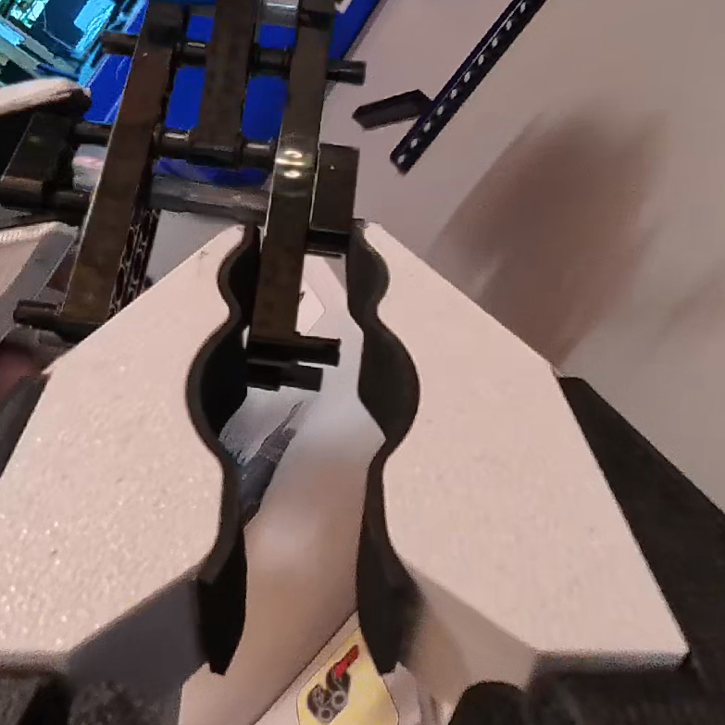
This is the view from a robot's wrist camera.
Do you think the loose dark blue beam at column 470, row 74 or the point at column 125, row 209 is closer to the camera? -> The closer one is the point at column 125, row 209.
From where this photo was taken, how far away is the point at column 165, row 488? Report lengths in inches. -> About 3.1 in.
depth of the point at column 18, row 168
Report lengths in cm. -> Depth: 13.2 cm.
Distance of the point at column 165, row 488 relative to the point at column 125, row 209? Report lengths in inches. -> They're about 2.8 in apart.
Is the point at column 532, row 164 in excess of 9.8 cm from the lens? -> Yes
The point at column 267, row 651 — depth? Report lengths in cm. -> Approximately 21.0 cm.
